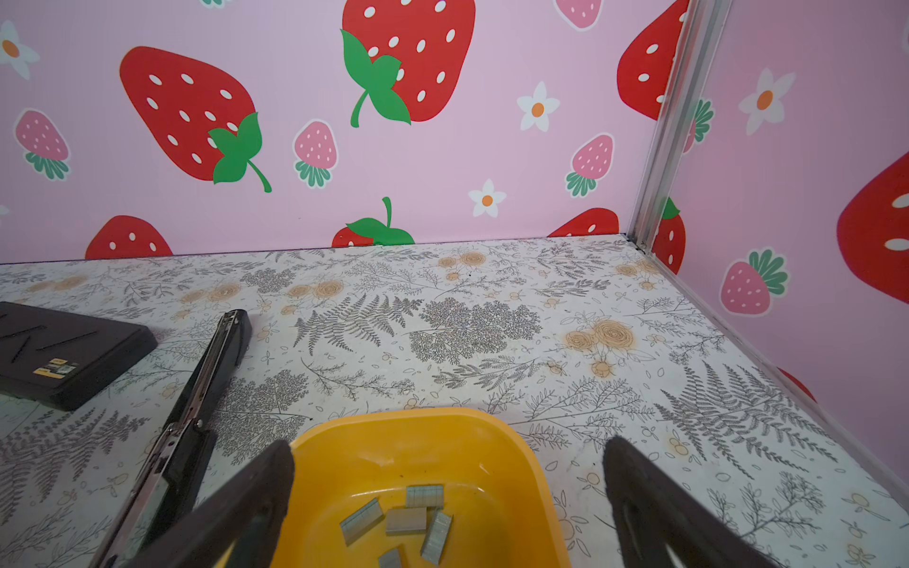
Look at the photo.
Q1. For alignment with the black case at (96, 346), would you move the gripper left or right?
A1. Left.

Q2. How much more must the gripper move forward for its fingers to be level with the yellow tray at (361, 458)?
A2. 3.2 inches.

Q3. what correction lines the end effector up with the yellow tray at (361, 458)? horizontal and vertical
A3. Left 2.3 inches; down 4.6 inches.

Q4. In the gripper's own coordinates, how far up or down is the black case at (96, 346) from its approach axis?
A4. Down 4.8 inches.

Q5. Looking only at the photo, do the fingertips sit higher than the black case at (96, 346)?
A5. No.

